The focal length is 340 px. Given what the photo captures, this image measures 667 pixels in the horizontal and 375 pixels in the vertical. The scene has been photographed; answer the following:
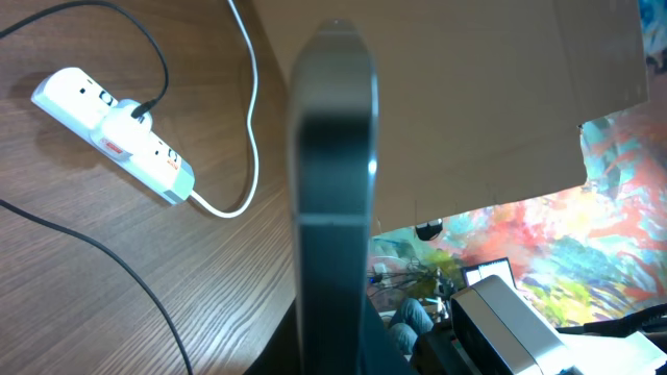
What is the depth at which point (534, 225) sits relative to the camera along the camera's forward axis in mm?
2252

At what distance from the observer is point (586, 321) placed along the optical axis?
2.37 metres

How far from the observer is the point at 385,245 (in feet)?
8.37

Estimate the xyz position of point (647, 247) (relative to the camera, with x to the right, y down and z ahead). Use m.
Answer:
(1.984, 0.373, 2.115)

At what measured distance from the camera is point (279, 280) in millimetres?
674

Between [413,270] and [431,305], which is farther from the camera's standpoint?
[413,270]

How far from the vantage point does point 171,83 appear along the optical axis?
0.55 m

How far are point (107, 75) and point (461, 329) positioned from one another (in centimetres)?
51.0

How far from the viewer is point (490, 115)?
831 mm

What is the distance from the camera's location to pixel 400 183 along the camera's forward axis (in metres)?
0.94

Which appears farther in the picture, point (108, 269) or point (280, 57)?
point (280, 57)

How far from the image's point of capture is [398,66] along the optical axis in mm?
843

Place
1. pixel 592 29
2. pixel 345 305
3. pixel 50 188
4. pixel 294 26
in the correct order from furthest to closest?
pixel 294 26 → pixel 592 29 → pixel 50 188 → pixel 345 305

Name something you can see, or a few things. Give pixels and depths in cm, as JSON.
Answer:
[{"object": "brown cardboard wall", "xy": [470, 94], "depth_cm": 82.5}, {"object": "phone", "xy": [336, 178], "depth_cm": 4.8}]

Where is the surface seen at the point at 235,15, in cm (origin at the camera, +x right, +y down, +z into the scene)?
(-23.1, -40.5, 78.3)

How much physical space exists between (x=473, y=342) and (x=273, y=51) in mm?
922

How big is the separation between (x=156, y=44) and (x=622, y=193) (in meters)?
2.55

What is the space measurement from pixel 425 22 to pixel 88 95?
27.95 inches
